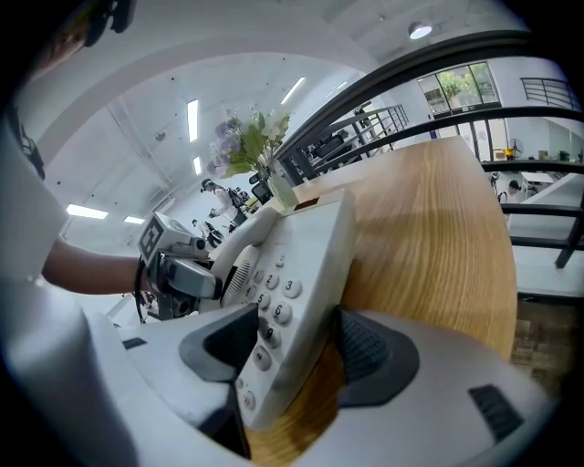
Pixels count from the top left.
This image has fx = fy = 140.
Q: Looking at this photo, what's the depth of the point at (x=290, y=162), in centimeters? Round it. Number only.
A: 87
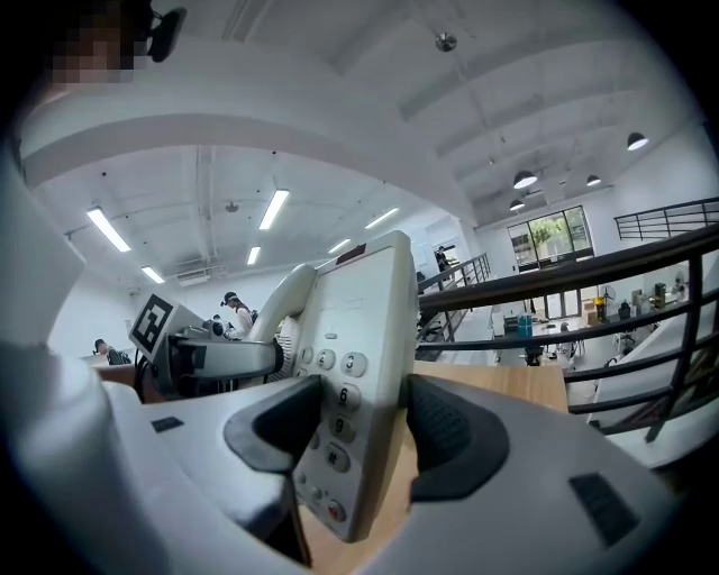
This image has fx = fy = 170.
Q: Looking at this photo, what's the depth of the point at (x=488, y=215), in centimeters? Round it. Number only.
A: 476
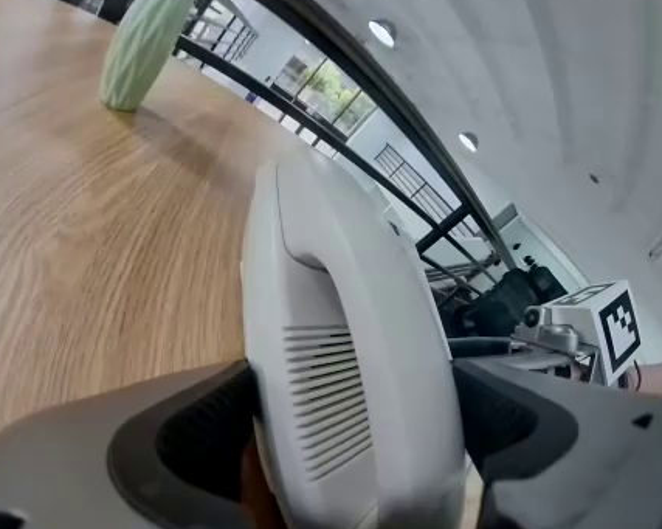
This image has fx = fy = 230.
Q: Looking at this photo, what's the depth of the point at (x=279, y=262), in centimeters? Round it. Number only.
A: 10
